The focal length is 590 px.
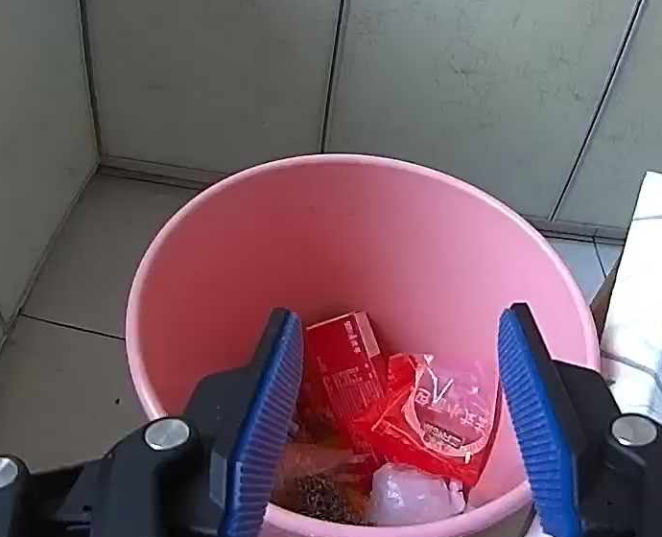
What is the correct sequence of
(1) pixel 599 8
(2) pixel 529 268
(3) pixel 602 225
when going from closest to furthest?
(2) pixel 529 268 → (1) pixel 599 8 → (3) pixel 602 225

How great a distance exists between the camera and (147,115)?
87.4 centimetres

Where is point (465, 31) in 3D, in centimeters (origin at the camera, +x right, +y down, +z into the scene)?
(17.5, -31.1, 71.7)

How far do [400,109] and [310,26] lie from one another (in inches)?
7.10

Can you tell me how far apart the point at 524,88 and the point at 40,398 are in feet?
2.572

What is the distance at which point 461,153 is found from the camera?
86.9 centimetres

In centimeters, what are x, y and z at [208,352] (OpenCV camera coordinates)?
(-7.2, 5.0, 34.2)

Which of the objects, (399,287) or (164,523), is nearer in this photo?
(164,523)

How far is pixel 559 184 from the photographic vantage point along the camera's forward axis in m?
0.892

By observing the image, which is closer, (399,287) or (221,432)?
(221,432)

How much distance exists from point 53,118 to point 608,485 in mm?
832

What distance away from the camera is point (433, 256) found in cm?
36.7

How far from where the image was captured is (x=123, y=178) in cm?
96.5

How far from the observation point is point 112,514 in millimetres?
69

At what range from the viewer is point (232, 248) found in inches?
13.18

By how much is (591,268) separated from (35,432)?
0.909 m

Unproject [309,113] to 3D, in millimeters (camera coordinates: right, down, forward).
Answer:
(-34, -224, 841)

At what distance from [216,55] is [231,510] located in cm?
79.5

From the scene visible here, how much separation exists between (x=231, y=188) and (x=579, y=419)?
10.08 inches

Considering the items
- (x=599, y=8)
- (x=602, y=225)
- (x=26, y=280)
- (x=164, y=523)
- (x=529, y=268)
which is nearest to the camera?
(x=164, y=523)

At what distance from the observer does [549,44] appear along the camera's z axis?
28.07 inches

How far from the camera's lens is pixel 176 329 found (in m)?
0.288
